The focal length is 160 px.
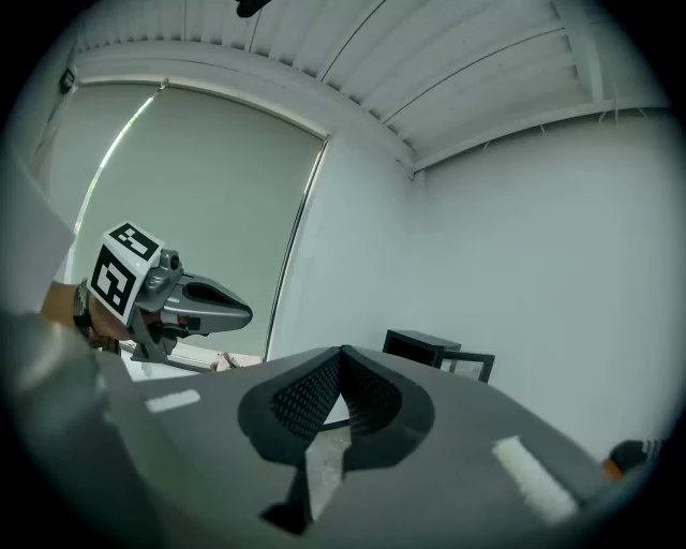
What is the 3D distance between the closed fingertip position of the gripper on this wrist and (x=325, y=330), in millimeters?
1038

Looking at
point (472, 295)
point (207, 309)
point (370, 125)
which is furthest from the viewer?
point (370, 125)

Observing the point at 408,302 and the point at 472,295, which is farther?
the point at 408,302

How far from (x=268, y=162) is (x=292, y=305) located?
106.0cm

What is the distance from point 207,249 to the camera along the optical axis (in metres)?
0.87

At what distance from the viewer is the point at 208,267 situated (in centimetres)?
87.6

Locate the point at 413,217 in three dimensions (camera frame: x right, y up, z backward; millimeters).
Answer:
(691, 543, -1499)

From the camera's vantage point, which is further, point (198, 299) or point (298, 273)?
point (298, 273)

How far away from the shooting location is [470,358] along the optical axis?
65.5 centimetres

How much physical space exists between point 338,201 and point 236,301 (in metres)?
1.09

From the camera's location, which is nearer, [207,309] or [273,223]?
[207,309]

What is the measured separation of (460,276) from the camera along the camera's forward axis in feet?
3.46

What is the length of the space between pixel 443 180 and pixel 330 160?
1.09m

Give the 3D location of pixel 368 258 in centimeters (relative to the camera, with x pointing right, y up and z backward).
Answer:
(19.1, 9.9, -125.6)

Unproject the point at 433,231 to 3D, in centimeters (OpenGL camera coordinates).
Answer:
(80.4, 36.3, -132.3)

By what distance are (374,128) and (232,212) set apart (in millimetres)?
1417

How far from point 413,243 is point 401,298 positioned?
532 millimetres

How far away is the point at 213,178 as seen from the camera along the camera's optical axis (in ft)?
2.77

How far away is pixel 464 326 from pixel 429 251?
68.0cm

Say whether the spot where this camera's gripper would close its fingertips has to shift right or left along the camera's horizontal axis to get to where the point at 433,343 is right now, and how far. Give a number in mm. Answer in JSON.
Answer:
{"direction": "right", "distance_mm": 495}

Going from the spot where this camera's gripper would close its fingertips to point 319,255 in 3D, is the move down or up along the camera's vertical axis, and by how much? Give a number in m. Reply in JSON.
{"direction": "up", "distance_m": 0.157}

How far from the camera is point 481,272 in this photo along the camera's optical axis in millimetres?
929

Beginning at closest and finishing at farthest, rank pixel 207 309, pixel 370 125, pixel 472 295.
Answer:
pixel 207 309
pixel 472 295
pixel 370 125

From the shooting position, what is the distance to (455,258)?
3.661ft

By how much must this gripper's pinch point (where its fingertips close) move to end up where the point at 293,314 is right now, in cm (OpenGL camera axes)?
(-30.3, -21.2, -84.4)

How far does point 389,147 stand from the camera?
1319 millimetres

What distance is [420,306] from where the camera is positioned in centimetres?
127.3
